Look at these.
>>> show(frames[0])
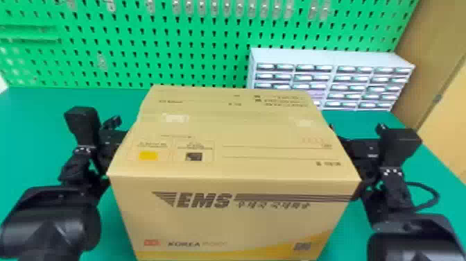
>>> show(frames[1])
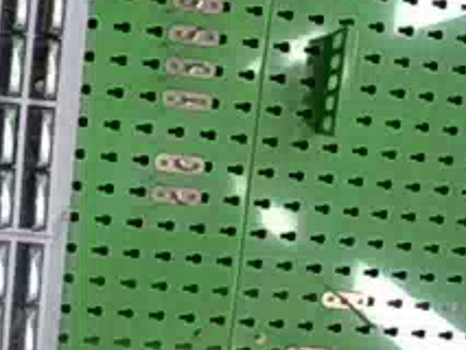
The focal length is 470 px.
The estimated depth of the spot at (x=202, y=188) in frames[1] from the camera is 678 mm.
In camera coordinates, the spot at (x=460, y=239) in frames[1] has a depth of 759 mm.
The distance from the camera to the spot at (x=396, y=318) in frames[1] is 762 mm.
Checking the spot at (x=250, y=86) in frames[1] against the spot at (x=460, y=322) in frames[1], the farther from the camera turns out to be the spot at (x=460, y=322) in frames[1].
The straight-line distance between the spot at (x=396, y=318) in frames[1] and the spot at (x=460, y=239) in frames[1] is 153 mm.
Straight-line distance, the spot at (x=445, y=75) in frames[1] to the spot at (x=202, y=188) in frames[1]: 391 mm.
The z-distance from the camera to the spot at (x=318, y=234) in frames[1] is 722 mm.
